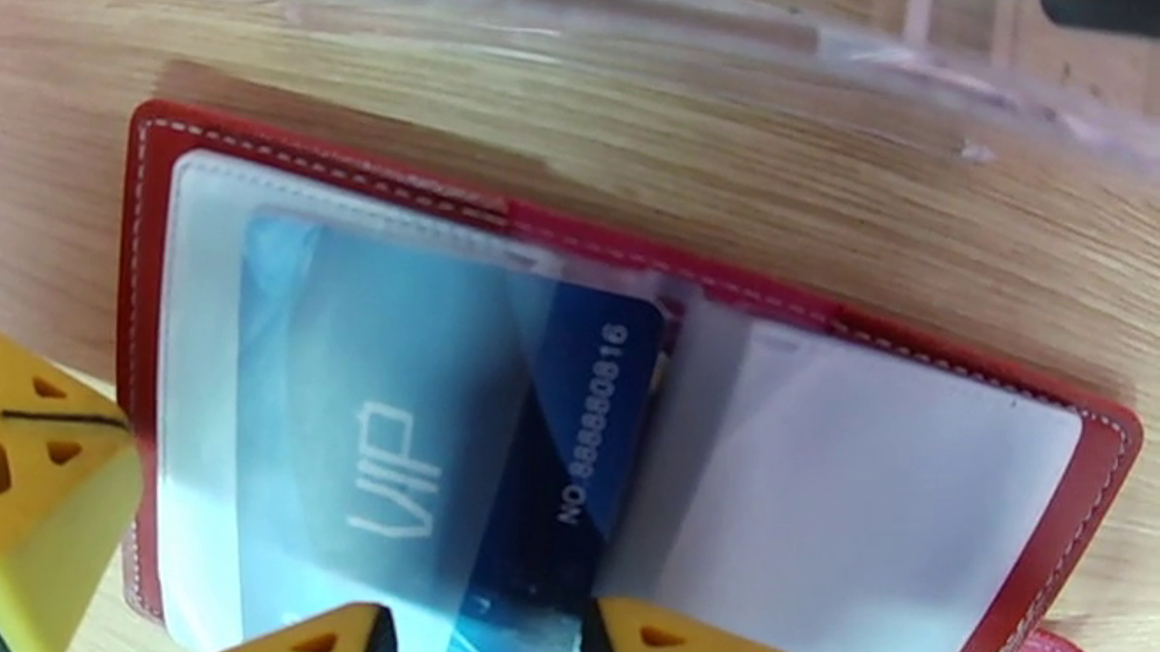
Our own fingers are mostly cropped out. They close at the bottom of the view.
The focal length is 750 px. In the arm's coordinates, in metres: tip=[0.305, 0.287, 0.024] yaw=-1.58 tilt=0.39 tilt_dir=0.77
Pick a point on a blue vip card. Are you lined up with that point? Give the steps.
Blue vip card: pixel (455, 414)
Going straight down, the gripper lands at: (506, 610)
Offset right in the picture: about -0.006 m
Offset up in the picture: about 0.030 m
Picture right, in the arm's axes = (cos(yaw), sin(yaw)) = (cos(-1.58), sin(-1.58)) = (-0.009, -1.000)
Picture up, in the arm's axes = (-sin(yaw), cos(yaw)) = (1.000, -0.009)
Move = offset right * picture right + offset up * picture up = -0.006 * (-0.009, -1.000) + 0.030 * (1.000, -0.009) = (0.030, 0.006) m
Target = tip + move = (0.305, 0.287) + (0.030, 0.006) = (0.335, 0.293) m
Distance to move = sqrt(0.030^2 + 0.006^2) = 0.031 m
Lined up (within 0.02 m)? 0.031 >= 0.02, so no
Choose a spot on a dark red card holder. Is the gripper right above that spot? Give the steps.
Dark red card holder: pixel (159, 238)
Going straight down, the gripper lands at: (506, 610)
Offset right in the picture: about -0.052 m
Offset up in the picture: about 0.050 m
Picture right, in the arm's axes = (cos(yaw), sin(yaw)) = (cos(-1.58), sin(-1.58)) = (-0.009, -1.000)
Picture up, in the arm's axes = (-sin(yaw), cos(yaw)) = (1.000, -0.009)
Move = offset right * picture right + offset up * picture up = -0.052 * (-0.009, -1.000) + 0.050 * (1.000, -0.009) = (0.050, 0.052) m
Target = tip + move = (0.305, 0.287) + (0.050, 0.052) = (0.355, 0.339) m
Distance to move = sqrt(0.050^2 + 0.052^2) = 0.072 m
Lined up (within 0.02 m)? 0.072 >= 0.02, so no
